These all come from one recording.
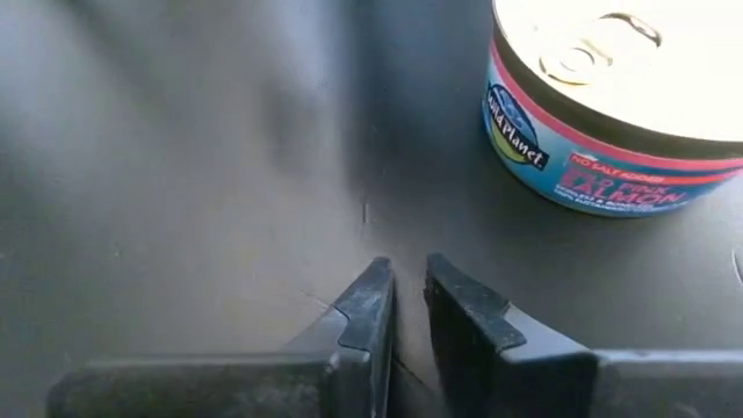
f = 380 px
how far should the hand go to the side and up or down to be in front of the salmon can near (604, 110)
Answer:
3.3 cm right, 4.8 cm up
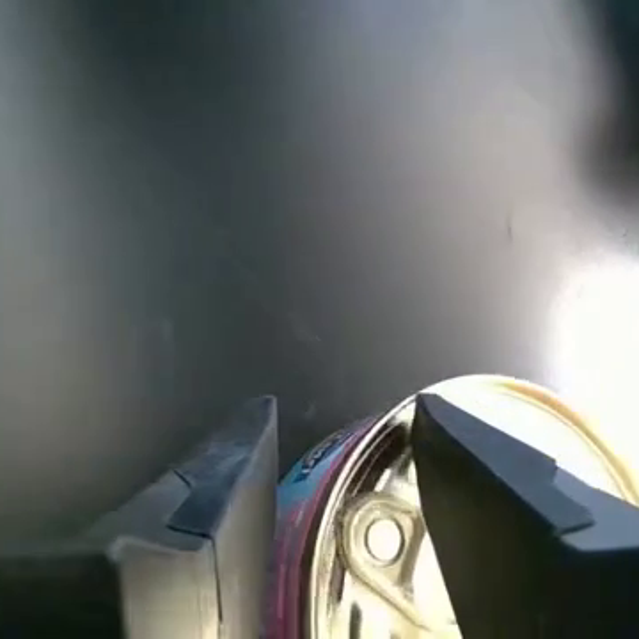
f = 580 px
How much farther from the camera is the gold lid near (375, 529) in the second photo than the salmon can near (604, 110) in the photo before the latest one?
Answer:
3.2 cm
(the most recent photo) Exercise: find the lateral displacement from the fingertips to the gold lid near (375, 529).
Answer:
0.4 cm right
